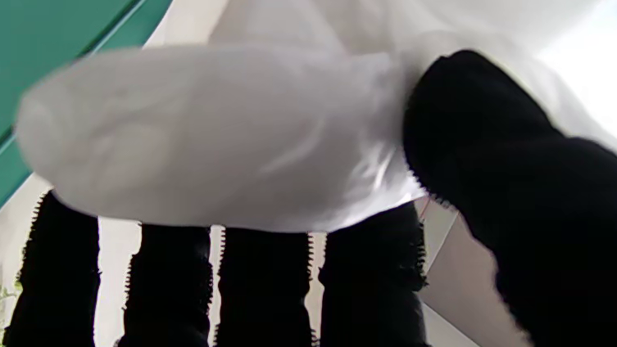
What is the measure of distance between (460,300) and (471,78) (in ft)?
2.593

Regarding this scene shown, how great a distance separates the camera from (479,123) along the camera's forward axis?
0.082m

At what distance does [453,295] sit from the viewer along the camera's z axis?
805 mm

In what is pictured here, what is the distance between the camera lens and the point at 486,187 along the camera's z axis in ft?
0.234

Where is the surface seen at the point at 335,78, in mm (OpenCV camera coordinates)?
(5, -20, 94)

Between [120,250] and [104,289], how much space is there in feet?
0.176

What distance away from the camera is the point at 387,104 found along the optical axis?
0.316 ft

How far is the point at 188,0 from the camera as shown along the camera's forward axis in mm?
626

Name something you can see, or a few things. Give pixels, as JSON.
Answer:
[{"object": "white glove", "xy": [224, 131]}]

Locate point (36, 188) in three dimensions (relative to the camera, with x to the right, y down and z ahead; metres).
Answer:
(-0.340, 0.019, 0.526)

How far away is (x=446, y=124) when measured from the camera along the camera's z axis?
0.086 metres

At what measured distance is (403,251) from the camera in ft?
0.354

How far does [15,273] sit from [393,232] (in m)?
0.556

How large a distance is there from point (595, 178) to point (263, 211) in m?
0.063

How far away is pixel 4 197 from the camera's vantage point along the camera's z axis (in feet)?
1.050
